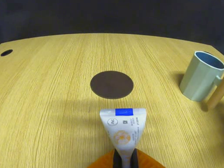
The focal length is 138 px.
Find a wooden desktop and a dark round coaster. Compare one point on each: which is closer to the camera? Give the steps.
Wooden desktop: pixel (21, 115), depth: about 20.5 cm
Dark round coaster: pixel (111, 84), depth: about 29.5 cm
Depths: 20.5 < 29.5
Closer to the camera: wooden desktop
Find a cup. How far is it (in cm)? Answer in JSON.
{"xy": [201, 77], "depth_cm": 24.8}
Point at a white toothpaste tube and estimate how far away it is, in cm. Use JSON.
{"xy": [123, 130], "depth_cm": 13.2}
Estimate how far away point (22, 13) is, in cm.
37.6
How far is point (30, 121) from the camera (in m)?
0.201
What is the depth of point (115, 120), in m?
0.136
